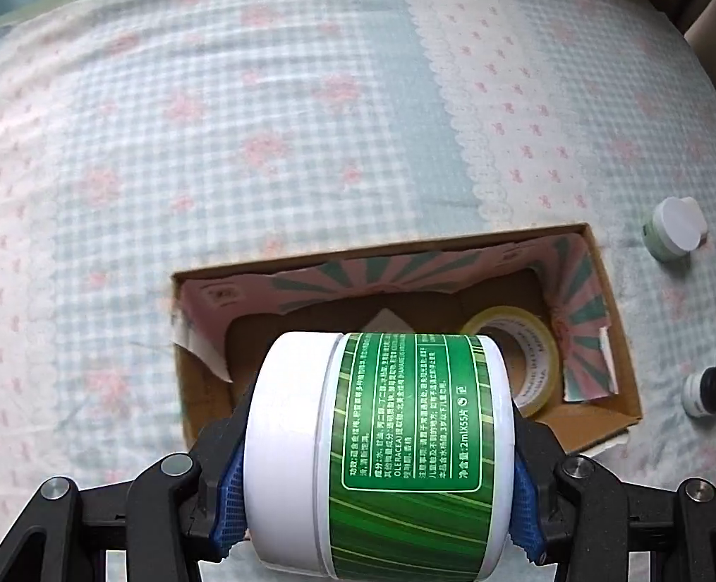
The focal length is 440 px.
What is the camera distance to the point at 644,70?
0.52 meters

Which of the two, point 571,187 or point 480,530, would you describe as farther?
point 571,187

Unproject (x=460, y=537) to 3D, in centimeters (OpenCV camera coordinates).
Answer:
(2.2, 5.4, 8.3)

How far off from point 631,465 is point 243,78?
604 mm

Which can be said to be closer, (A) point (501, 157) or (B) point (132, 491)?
(B) point (132, 491)

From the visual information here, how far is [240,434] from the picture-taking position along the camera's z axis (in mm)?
96

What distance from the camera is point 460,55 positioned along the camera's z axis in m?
0.48

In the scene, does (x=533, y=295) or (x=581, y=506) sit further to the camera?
(x=533, y=295)

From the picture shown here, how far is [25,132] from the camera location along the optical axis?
418 millimetres

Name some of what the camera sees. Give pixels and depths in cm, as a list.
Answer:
- green-labelled white jar [379, 455]: 8.7 cm
- open cardboard box [612, 328]: 30.3 cm

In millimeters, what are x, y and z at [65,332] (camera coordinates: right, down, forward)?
(-292, 41, 363)

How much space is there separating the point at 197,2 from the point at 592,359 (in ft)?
2.09

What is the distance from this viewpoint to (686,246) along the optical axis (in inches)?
15.86

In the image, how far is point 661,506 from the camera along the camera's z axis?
0.07 metres

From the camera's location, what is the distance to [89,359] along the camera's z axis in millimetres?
360

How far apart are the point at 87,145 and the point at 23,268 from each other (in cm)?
15.7

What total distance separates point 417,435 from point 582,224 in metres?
0.30

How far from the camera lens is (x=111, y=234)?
0.39m
